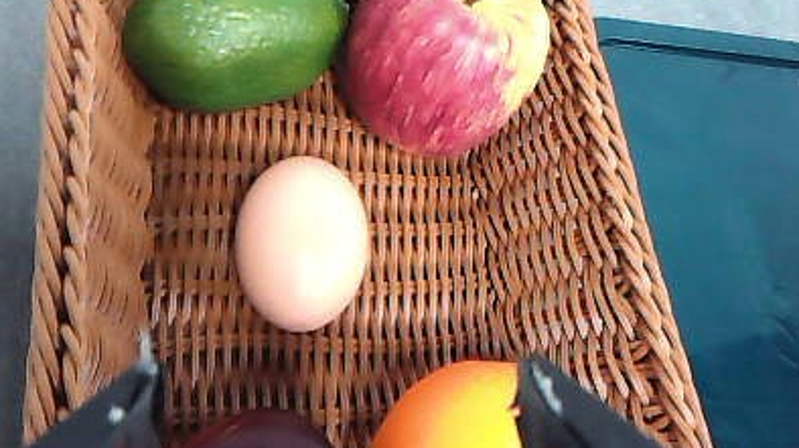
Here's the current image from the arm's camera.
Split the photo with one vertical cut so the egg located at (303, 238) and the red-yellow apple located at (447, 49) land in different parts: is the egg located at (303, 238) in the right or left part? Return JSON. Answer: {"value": "left"}
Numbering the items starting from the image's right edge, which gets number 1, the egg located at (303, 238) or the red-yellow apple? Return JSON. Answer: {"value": "the red-yellow apple"}
